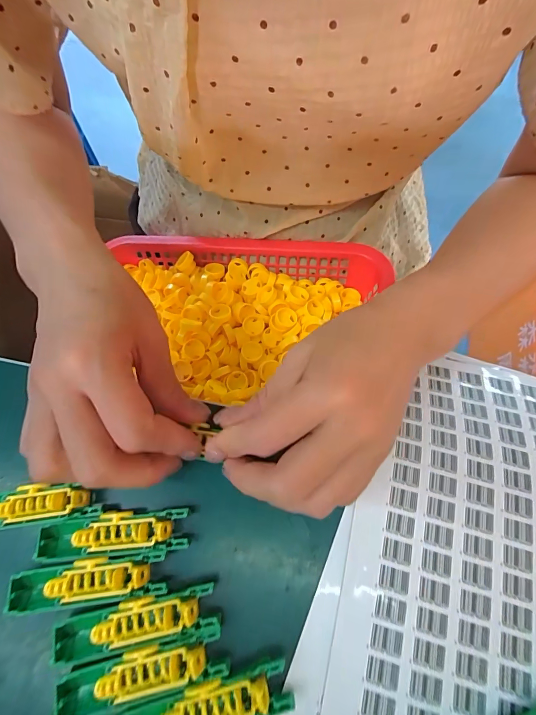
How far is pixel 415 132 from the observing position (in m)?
0.22

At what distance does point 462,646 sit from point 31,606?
0.690ft

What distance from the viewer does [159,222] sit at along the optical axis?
348mm

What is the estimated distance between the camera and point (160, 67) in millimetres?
168

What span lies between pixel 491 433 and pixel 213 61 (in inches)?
10.00

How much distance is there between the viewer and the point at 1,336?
27.10 inches

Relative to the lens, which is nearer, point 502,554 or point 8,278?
point 502,554

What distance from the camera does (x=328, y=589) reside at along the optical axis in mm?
174

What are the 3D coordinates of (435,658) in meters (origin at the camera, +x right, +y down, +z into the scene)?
(0.079, 0.143, 0.162)

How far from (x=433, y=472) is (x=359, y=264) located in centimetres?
19.2

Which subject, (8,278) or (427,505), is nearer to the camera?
(427,505)

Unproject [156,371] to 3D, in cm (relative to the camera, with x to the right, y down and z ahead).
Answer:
(-6.0, 0.8, 18.3)

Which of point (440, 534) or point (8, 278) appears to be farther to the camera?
point (8, 278)

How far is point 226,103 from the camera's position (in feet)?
0.65

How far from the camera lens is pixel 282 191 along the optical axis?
28.0 centimetres

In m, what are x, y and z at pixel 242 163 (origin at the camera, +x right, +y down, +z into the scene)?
(-0.020, -0.147, 0.259)

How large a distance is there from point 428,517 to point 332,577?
61mm

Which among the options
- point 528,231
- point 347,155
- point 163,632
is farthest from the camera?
point 347,155

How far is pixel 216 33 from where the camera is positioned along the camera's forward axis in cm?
15.8

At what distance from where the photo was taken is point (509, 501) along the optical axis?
18.7 cm

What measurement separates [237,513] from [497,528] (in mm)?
139

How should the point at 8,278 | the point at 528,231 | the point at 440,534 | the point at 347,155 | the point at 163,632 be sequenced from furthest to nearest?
the point at 8,278 > the point at 347,155 > the point at 528,231 > the point at 440,534 > the point at 163,632

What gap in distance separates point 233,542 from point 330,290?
23.0cm
